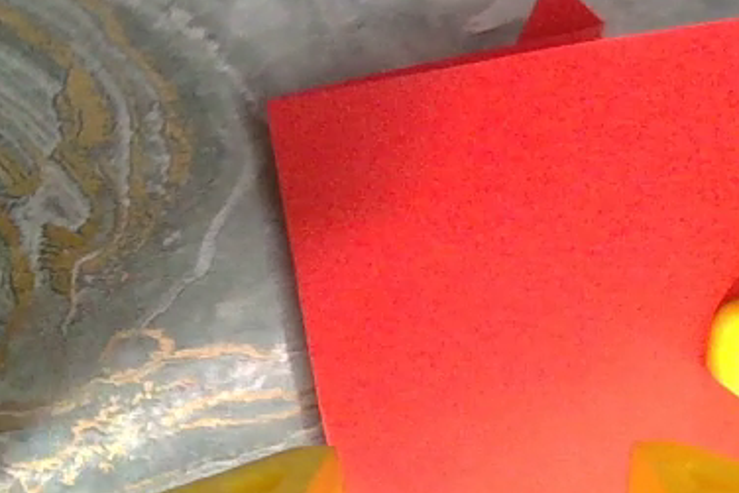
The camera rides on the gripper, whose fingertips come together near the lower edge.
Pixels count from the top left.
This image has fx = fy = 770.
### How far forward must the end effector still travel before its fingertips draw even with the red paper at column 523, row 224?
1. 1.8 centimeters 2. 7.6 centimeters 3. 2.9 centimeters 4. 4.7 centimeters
4

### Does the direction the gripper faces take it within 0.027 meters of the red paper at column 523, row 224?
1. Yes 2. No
1

